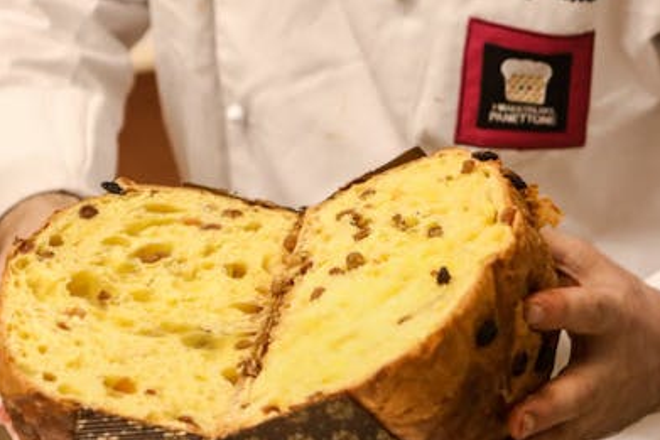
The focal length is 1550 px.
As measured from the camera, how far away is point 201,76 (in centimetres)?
116

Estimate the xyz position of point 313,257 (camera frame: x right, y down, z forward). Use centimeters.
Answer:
(-1, 2, 84)

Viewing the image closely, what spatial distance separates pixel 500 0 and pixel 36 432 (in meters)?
0.41

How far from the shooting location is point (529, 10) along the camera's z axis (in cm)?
98

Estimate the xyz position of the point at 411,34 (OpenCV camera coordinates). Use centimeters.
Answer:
(5, -12, 101)

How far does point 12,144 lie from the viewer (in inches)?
44.6

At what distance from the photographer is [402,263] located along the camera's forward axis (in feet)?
2.58

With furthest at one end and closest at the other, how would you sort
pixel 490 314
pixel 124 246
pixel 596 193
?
pixel 596 193
pixel 124 246
pixel 490 314

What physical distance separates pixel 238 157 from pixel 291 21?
0.13m

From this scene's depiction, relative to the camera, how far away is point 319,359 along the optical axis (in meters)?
0.75

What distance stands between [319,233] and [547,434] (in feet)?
0.56

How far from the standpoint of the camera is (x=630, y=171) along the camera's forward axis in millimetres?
1054

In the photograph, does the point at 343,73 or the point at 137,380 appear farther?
the point at 343,73

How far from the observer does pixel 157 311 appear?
0.84m

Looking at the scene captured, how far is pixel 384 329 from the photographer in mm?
743

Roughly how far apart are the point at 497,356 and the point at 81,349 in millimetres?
217

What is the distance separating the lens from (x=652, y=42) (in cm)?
100

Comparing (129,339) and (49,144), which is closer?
(129,339)

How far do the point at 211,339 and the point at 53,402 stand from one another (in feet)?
0.33

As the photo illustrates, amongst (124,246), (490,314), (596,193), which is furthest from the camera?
(596,193)

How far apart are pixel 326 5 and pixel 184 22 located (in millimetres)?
144

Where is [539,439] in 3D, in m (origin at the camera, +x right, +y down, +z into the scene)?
(0.11, 0.11, 0.78)
